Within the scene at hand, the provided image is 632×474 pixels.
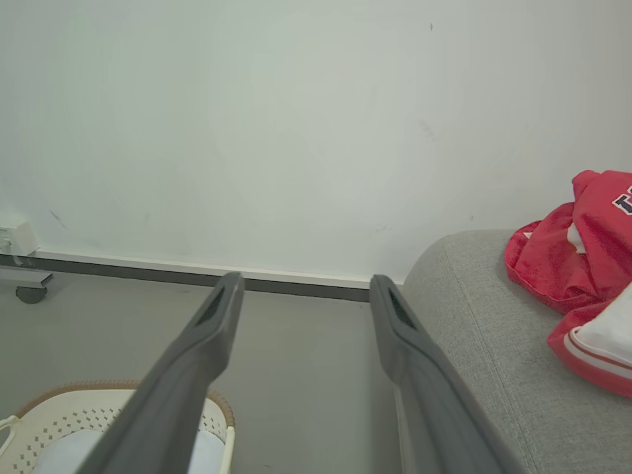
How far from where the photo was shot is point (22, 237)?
0.83m

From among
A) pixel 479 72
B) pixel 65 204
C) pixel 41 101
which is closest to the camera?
pixel 479 72

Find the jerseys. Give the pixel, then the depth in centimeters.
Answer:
(600,243), 26.9 centimeters

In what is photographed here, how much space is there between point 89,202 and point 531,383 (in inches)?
36.78

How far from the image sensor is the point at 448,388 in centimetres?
6.5

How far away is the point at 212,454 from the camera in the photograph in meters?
0.43

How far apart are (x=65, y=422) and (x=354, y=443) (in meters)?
0.44

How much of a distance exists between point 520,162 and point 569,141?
8.6cm

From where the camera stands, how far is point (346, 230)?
731 millimetres

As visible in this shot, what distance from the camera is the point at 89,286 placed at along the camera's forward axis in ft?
2.78

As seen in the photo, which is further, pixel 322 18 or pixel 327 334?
pixel 327 334

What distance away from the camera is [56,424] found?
412mm

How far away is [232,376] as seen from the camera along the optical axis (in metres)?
0.61

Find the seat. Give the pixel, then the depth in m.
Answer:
(482,316), 0.310 m

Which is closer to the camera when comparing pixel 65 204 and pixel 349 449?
pixel 349 449

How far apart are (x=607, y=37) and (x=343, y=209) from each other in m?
0.52

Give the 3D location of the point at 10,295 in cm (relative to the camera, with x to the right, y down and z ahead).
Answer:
(-81.8, 15.3, 80.4)

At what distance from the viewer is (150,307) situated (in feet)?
2.56

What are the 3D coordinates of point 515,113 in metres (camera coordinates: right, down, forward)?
(0.352, -0.218, 0.581)
